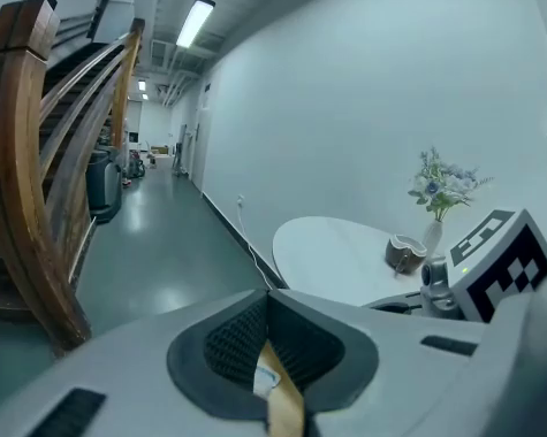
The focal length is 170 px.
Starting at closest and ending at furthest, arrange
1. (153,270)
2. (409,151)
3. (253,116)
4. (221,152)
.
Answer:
(409,151), (153,270), (253,116), (221,152)

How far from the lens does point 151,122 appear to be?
3.254 meters

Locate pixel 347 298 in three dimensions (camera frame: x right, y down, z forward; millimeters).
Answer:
(122, 133, 266)

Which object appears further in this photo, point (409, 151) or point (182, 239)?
point (182, 239)

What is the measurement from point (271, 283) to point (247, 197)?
2.465 ft

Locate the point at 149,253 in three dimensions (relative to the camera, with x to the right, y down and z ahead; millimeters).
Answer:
(-978, 293, 1183)

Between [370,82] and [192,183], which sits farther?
[192,183]

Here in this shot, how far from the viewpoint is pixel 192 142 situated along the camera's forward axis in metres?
2.939

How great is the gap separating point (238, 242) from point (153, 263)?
0.788m

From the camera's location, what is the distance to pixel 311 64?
2.771 ft

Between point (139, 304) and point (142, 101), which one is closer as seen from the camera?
point (139, 304)

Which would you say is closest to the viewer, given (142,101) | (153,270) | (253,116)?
(153,270)

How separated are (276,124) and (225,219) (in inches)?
45.50

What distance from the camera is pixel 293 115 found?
101.4cm

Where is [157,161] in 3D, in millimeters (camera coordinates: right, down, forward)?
(-2717, -1313, 3442)

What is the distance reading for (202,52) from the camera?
76.84 inches

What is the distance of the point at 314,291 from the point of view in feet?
0.882

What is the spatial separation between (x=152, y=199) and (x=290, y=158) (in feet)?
6.534

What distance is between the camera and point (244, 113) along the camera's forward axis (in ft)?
4.807

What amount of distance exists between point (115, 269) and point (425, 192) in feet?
5.306

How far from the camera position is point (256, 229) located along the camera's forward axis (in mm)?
1436

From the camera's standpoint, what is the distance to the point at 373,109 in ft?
2.093

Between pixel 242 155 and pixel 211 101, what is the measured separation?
4.846 ft
